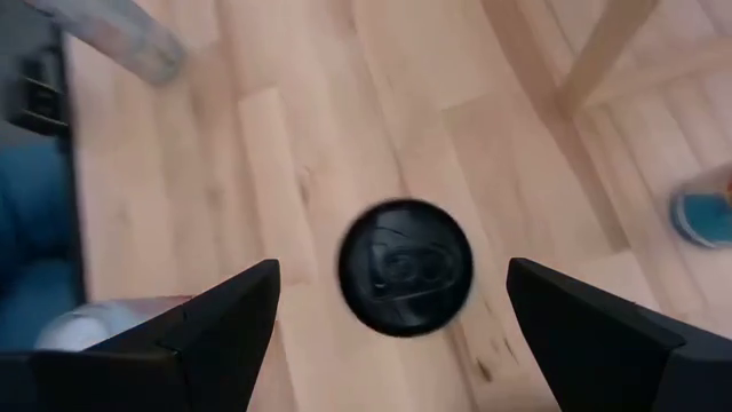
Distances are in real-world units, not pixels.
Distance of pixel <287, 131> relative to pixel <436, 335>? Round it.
22 cm

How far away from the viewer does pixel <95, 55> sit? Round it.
43 cm

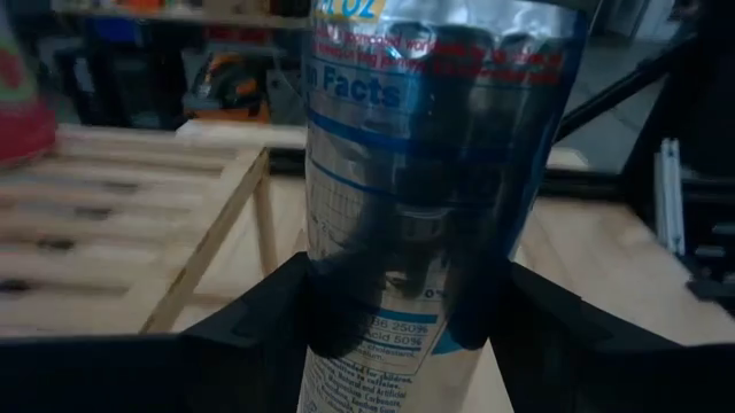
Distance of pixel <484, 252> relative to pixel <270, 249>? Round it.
28 cm

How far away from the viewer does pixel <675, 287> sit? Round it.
42 cm

